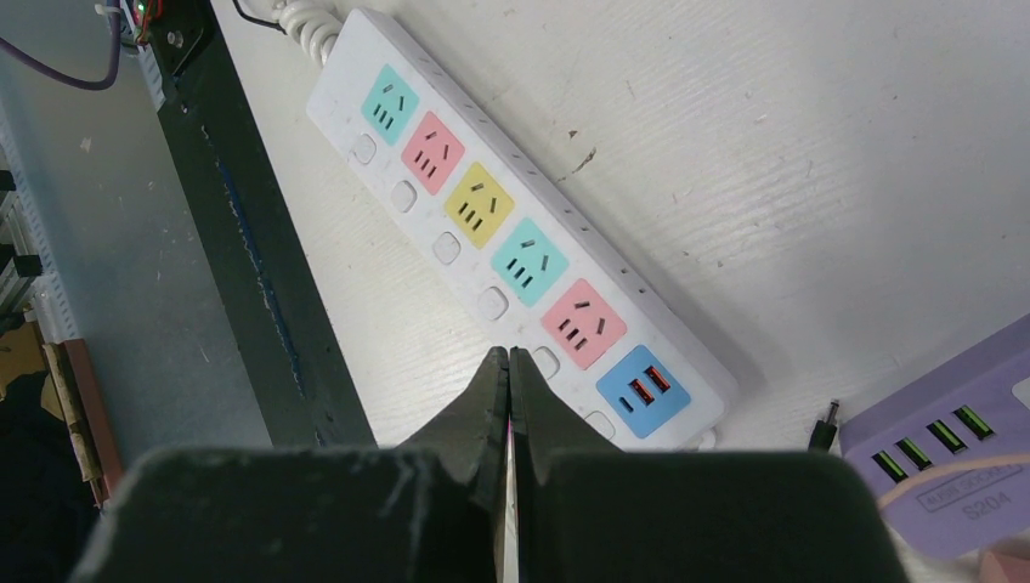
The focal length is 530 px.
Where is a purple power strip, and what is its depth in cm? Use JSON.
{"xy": [963, 510], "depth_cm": 18.6}
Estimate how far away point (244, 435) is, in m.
0.477
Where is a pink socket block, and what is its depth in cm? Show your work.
Location: (584, 324)
Edge pixels: (559, 299), (606, 349)
Apparent size = sqrt((606 - 559)^2 + (349 - 299)^2) = 69 px
Real size ≈ 3.3 cm
Distance from the camera = focal length * real size / apparent size = 530 * 3.3 / 69 = 25.3 cm
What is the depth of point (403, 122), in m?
0.293
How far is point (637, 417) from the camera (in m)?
0.247
